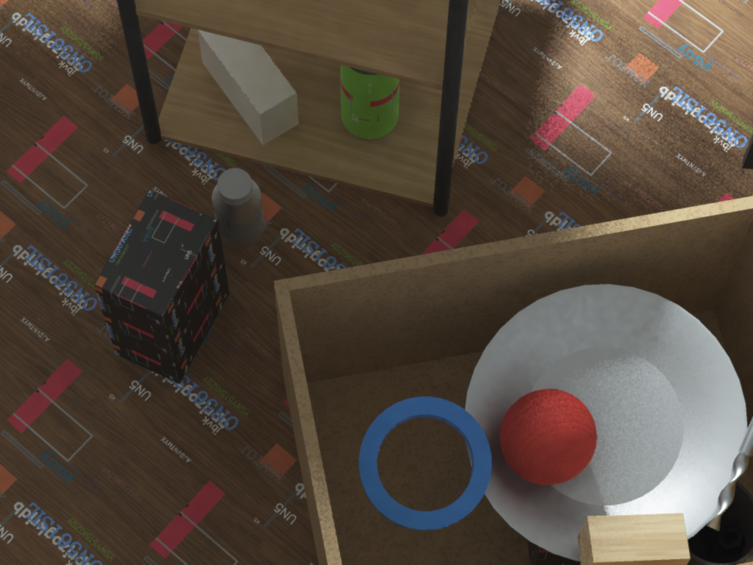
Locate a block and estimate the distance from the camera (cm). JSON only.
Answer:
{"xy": [251, 84], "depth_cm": 182.9}

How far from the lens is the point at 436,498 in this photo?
1.750m

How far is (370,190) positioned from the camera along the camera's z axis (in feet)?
6.114

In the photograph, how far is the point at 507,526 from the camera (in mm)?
1741

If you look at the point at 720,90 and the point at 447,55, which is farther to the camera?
the point at 720,90

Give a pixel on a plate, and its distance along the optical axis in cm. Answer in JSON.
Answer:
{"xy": [634, 403], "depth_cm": 164.2}

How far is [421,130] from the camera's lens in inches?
74.10

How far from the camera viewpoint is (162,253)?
1665 millimetres

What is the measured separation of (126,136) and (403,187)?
262 millimetres

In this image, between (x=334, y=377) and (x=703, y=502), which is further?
(x=334, y=377)

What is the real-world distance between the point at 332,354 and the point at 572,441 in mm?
261

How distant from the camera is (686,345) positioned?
1.638 metres

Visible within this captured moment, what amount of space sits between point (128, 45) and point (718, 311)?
56.8 centimetres

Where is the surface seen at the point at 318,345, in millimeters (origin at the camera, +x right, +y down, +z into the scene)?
(-49, 53, 1710)

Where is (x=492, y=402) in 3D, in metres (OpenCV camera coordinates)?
(0.093, 0.097, 1.635)

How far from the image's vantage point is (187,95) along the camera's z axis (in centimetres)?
189.5

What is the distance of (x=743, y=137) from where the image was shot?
6.200ft

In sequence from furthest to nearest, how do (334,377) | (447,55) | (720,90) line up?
(720,90)
(334,377)
(447,55)

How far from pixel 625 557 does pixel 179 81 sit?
0.652m
